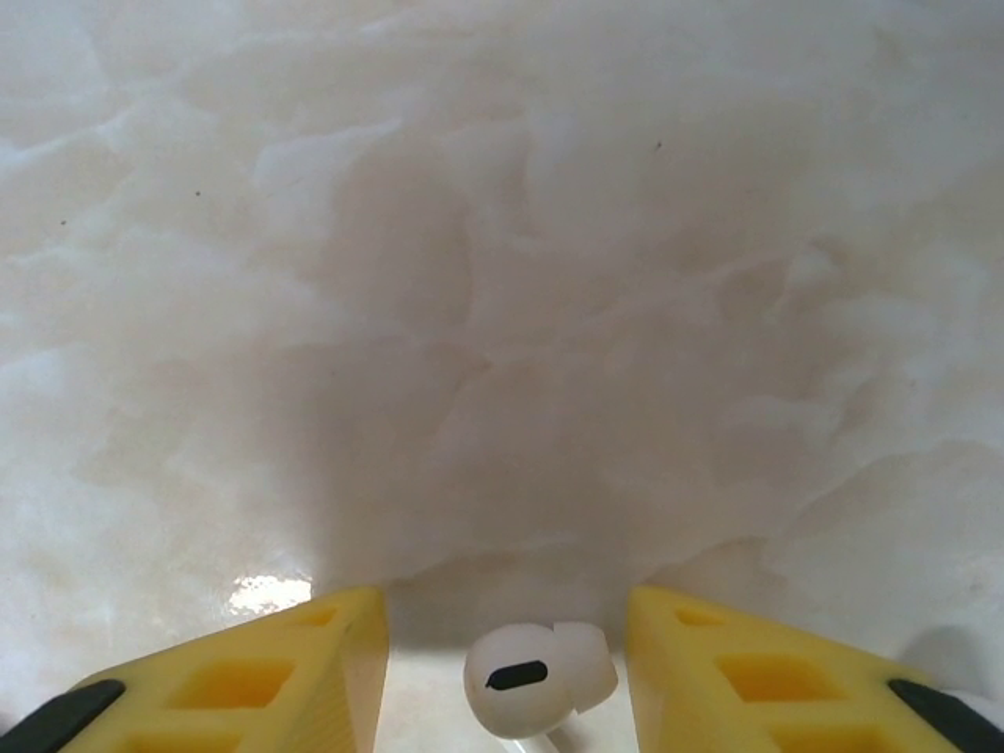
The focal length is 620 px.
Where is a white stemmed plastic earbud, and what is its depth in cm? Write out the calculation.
Pixel: (537, 678)
Edge pixels: (465, 687), (615, 687)
Span in the image = 615 - 465 = 150 px
Actual span ~ 2.3 cm
Depth = focal length * actual span / span in the image = 620 * 2.3 / 150 = 9.5 cm
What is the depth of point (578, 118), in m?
0.081
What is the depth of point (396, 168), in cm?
8.4
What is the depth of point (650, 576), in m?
0.094
